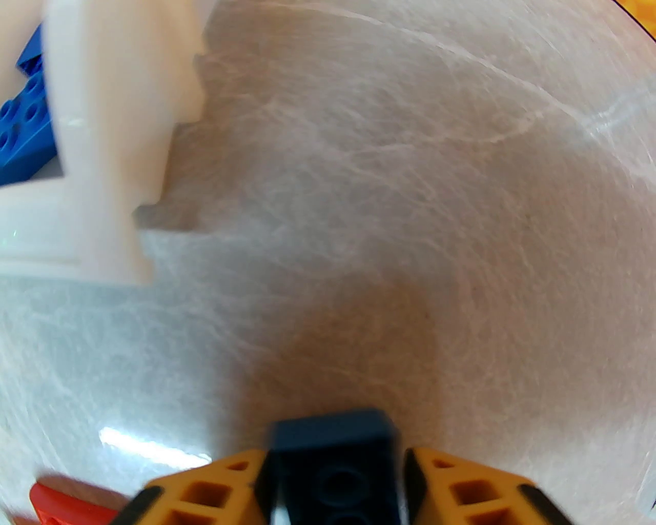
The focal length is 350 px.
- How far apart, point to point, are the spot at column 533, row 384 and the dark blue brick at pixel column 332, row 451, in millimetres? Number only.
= 81
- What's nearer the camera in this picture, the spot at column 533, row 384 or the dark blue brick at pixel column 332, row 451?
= dark blue brick at pixel column 332, row 451
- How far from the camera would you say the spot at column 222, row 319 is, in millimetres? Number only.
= 97
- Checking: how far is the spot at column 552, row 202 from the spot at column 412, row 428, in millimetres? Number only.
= 100
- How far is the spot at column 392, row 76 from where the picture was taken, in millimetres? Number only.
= 105
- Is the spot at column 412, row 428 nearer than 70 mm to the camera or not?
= No.
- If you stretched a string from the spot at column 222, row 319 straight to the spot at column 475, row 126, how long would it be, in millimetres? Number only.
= 109
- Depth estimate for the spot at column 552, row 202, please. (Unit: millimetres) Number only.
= 112
